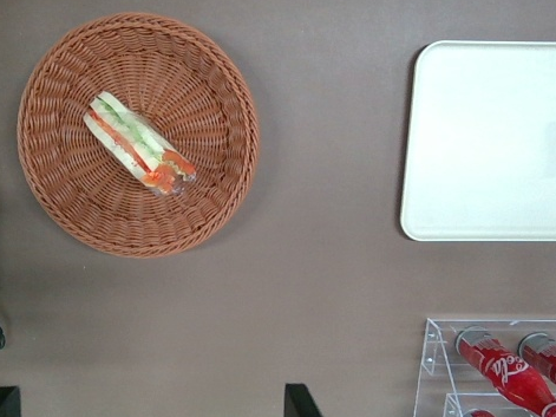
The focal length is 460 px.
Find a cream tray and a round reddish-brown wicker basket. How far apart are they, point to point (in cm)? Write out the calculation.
Cream tray: at (486, 155), depth ≈ 61.8 cm
Round reddish-brown wicker basket: at (63, 202), depth ≈ 58.2 cm
Difference across the image ≈ 56.6 cm
Depth difference = 61.8 - 58.2 = 3.6 cm
Distance = √(difference across the image² + depth difference²) = √(56.6² + 3.6²) = 56.7 cm
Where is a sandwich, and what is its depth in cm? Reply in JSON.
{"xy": [138, 144], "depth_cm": 49.9}
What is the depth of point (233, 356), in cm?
68.3
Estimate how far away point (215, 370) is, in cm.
68.8
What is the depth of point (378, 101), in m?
0.601
